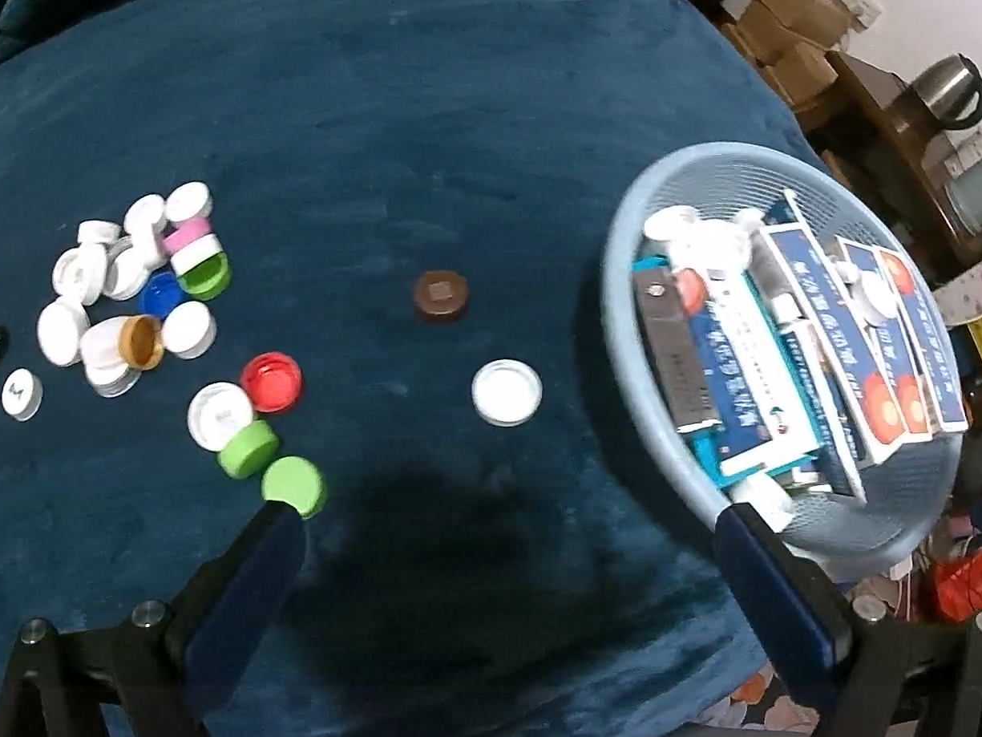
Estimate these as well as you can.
Query: relative to the green cap at (x=292, y=487), is the white cap at (x=507, y=392) left or right in the picture? Return JSON.
Result: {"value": "right"}
Query: In this image, would the loose caps at (x=163, y=295) be right or left of the brown cap at (x=441, y=296)? Return JSON.
Result: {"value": "left"}
Query: Would the robot find the brown cap at (x=441, y=296) too wide for its fingers, which open to 0.5 in? Return JSON.
Result: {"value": true}
